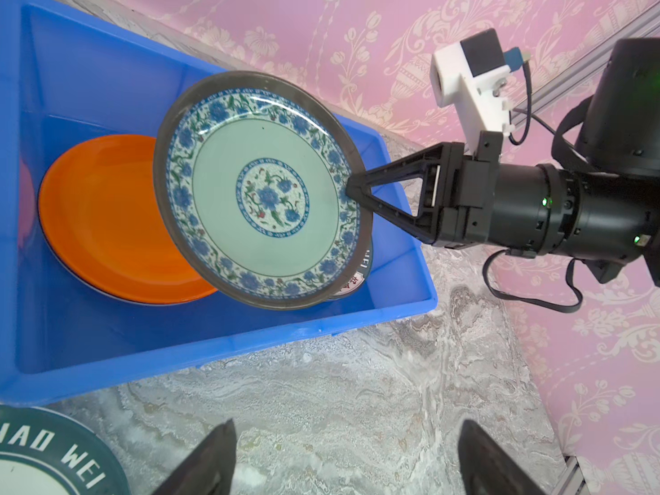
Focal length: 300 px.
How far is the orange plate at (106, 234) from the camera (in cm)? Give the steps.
Real size ≈ 13.1 cm
Opposite edges: (82, 143), (147, 303)
Size in the image = √((147 - 82)² + (303 - 143)²) = 173 px
Depth = focal length · real size / size in the image = 300 · 13.1 / 173 = 22.7 cm
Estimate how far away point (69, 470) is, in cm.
19.2
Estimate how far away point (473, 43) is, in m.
0.22
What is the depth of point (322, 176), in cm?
24.1
